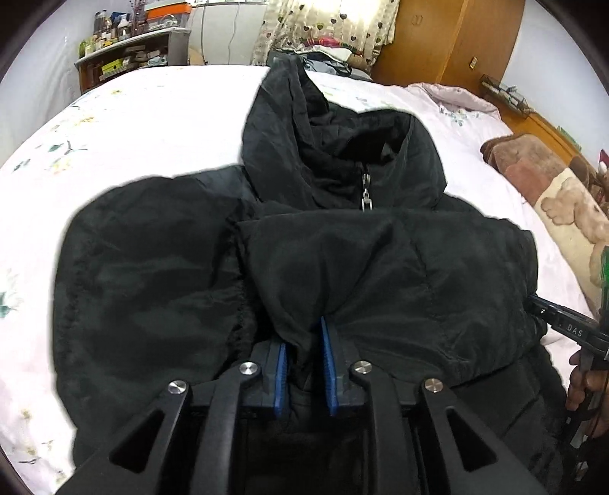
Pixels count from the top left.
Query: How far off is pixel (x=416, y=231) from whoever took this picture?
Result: 143 millimetres.
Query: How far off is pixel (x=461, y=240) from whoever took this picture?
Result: 141 millimetres.
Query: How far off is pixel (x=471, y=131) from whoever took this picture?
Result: 698 millimetres.
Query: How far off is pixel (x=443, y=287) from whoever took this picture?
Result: 124 millimetres.
